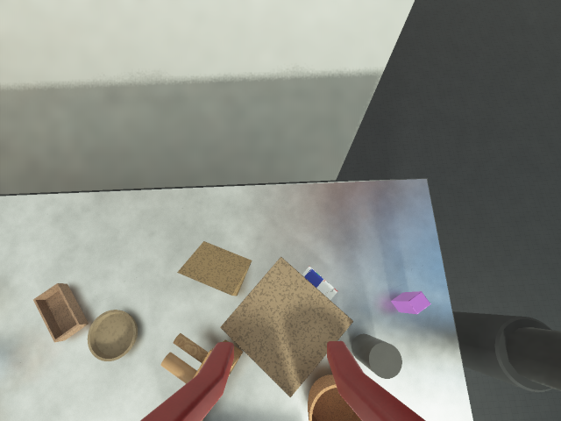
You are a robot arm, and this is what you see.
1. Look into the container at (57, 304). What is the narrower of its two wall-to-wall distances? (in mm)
31 mm
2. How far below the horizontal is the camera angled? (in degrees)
74 degrees
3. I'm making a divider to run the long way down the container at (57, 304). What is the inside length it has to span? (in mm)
63 mm
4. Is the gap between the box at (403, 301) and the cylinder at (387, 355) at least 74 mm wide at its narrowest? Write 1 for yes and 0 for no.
0
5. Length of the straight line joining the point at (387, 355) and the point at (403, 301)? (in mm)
79 mm
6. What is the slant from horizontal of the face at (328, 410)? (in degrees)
0 degrees
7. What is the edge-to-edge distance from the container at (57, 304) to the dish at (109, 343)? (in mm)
11 mm
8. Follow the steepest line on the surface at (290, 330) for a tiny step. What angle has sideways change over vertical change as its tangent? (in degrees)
82 degrees
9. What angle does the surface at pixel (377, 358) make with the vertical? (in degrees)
90 degrees
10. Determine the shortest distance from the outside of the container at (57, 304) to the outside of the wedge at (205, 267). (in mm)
149 mm
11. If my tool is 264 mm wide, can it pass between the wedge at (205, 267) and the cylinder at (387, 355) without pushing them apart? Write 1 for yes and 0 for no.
0
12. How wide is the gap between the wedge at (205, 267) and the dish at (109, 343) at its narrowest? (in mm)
90 mm
